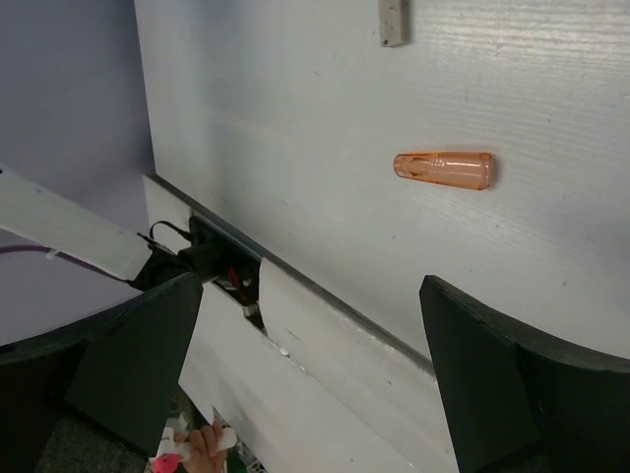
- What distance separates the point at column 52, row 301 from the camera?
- 75.6 centimeters
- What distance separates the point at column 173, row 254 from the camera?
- 55.6 centimeters
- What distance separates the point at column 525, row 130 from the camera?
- 26.0 centimeters
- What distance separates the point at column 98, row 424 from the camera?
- 8.4 centimeters
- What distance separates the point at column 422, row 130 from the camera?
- 31.5 centimeters
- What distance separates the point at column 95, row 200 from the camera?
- 73.8 centimeters
